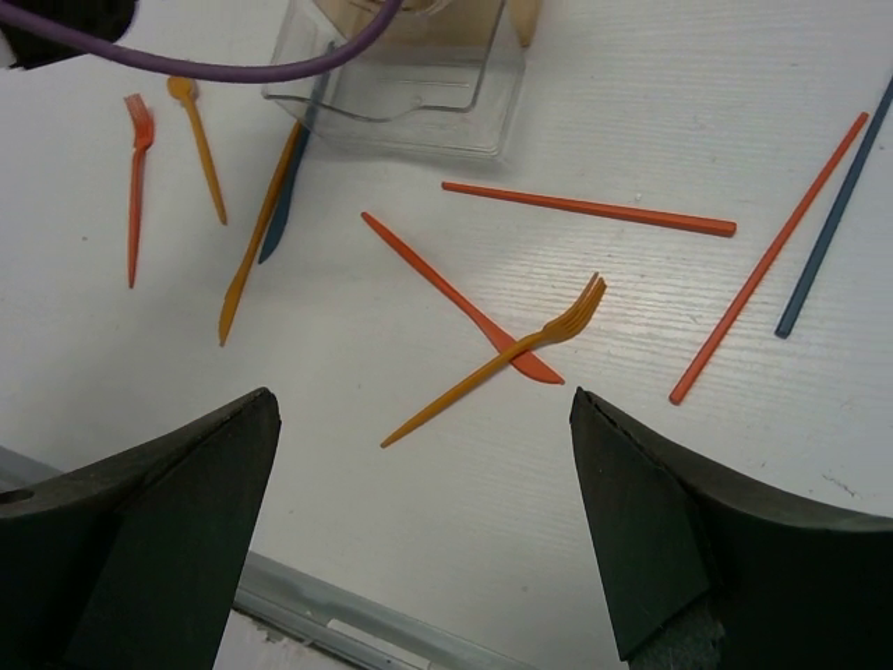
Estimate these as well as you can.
the orange stick at pixel (730, 317) less than 53cm from the end effector fingertips
Write 1 for yes and 0 for no.
Answer:
1
